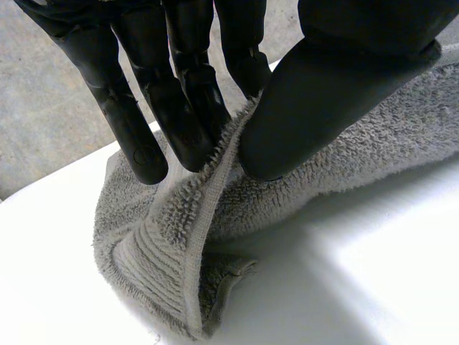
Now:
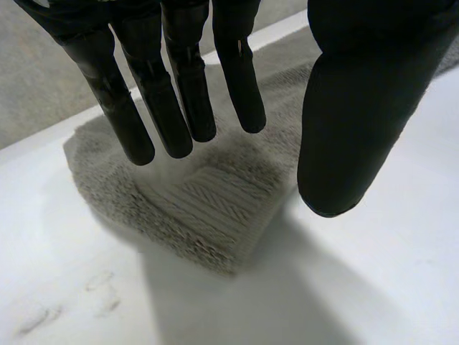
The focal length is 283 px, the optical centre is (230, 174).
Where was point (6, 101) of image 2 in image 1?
[49, 131]
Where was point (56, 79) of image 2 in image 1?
[95, 108]
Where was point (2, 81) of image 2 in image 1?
[47, 112]
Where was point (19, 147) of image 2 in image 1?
[59, 176]
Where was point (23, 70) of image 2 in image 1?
[65, 101]
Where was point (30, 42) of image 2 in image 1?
[73, 75]
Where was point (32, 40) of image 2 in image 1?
[75, 73]
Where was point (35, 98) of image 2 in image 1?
[75, 127]
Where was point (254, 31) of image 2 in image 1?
hidden
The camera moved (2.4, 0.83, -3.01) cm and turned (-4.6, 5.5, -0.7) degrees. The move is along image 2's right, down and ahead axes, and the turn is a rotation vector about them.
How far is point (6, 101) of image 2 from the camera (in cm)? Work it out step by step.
In image 1: (49, 131)
Lens distortion: small
Corrected for the turn = (49, 131) rotated by (4.6, -5.5, 0.7) degrees = (5, 101)
Parallax in x = 5 - 6 = -1 px, too small to triangulate
Estimated depth ≈ 57.6 cm
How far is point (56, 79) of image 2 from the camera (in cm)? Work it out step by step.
In image 1: (95, 108)
Lens distortion: small
Corrected for the turn = (95, 108) rotated by (4.6, -5.5, 0.7) degrees = (57, 77)
Parallax in y = 77 - 79 = -2 px, too small to triangulate
Estimated depth ≈ 59.6 cm
